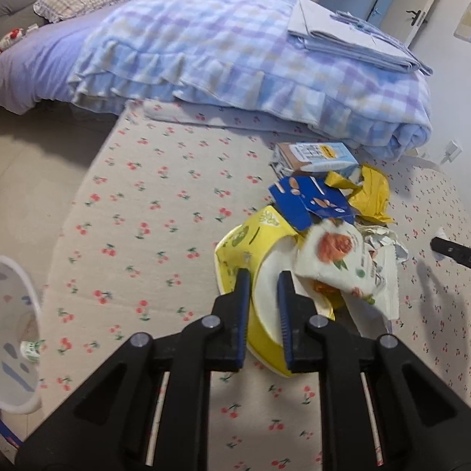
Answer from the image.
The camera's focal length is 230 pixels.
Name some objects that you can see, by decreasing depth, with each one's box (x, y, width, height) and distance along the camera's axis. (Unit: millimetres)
white wall socket: [446, 140, 17, 22], 794 mm
yellow plastic wrapper: [325, 165, 70, 59], 299 mm
small carton box: [270, 142, 89, 36], 280 mm
small carton box: [269, 176, 89, 56], 238 mm

